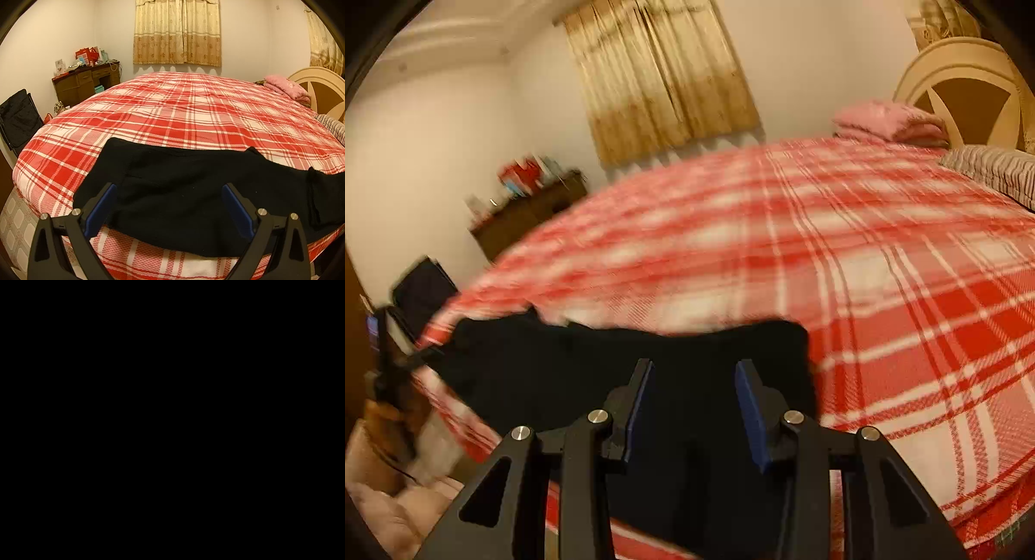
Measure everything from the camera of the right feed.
[INFO] the spot at pixel 793,398 depth value (metres): 0.13
[INFO] camera-to-spot at pixel 505,127 distance (metres): 1.77
[INFO] the spot at pixel 531,250 z distance from camera (metres): 0.57
